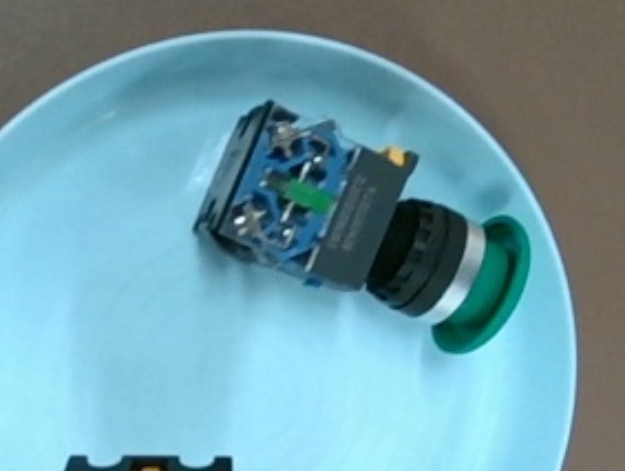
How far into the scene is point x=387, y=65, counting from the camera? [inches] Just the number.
8.6
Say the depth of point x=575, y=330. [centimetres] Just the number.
26.9
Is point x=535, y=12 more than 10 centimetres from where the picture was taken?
yep
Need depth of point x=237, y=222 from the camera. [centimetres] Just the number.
20.1
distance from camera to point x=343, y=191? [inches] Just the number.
8.1
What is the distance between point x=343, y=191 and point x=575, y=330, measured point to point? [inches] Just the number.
4.1
